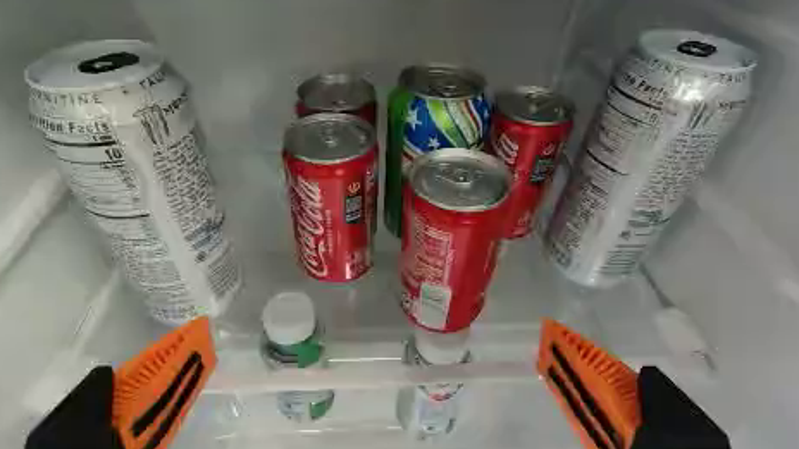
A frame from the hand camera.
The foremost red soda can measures 0.053 meters across.
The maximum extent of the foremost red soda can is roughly 0.113 meters.
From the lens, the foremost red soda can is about 0.210 meters away.
